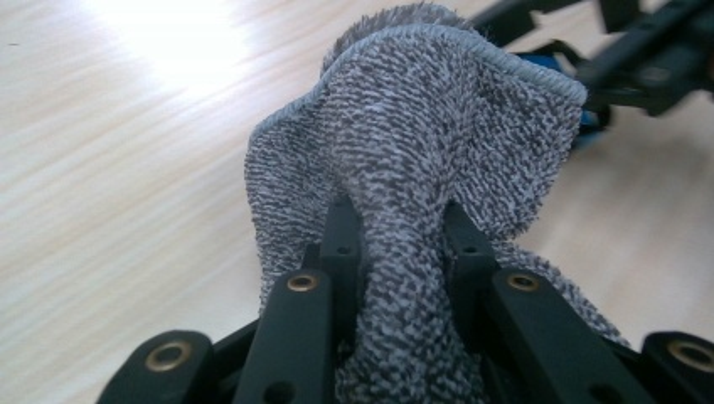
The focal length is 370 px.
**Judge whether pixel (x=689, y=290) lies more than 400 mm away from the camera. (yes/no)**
no

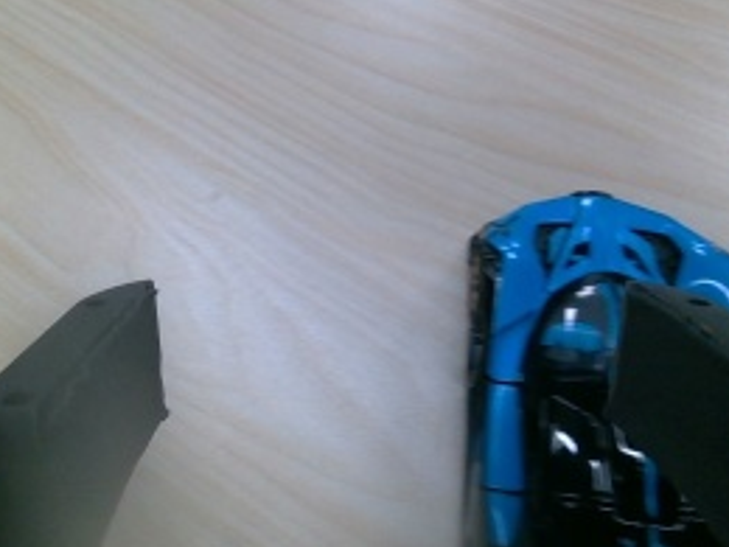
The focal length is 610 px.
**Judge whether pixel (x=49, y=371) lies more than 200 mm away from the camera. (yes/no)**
no

